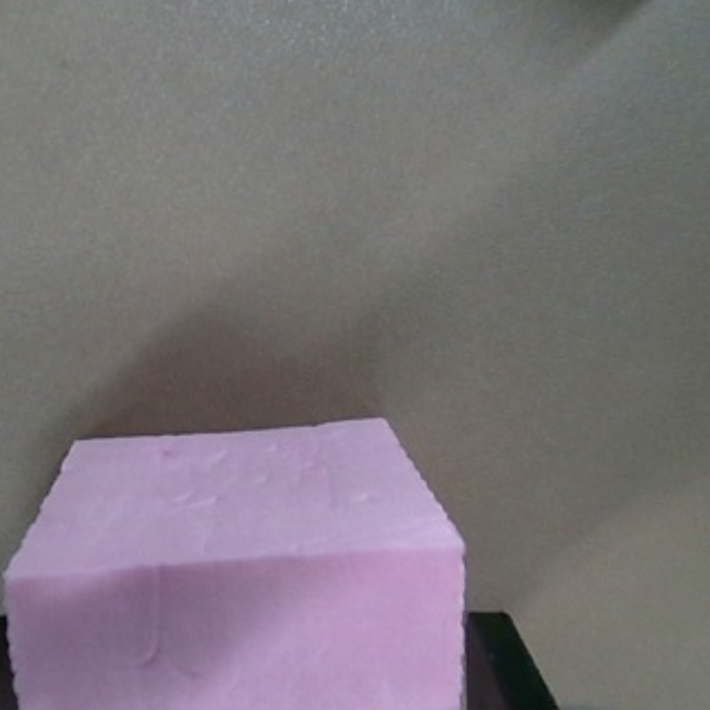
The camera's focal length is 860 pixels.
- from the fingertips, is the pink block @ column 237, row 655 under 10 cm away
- yes
